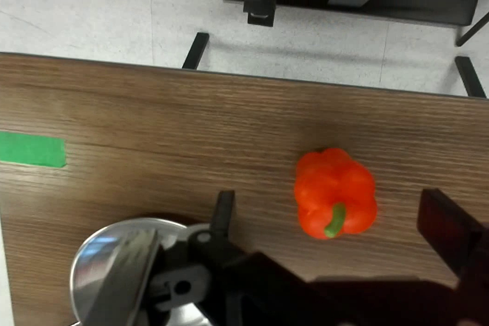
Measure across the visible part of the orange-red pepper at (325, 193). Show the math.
Physical size ≈ 4.5 cm
Edges: (294, 198), (375, 186)
Size in the image = sqrt((375 - 294)^2 + (198 - 186)^2) = 82 px
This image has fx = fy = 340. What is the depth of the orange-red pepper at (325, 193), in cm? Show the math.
Distance = focal length * physical size / size in the image = 340 * 4.5 / 82 = 18.7 cm
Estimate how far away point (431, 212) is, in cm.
14.9
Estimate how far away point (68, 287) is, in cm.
29.0
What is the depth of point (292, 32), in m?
0.872
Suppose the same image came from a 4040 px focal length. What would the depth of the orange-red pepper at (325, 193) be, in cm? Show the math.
Distance = focal length * physical size / size in the image = 4040 * 4.5 / 82 = 221.7 cm
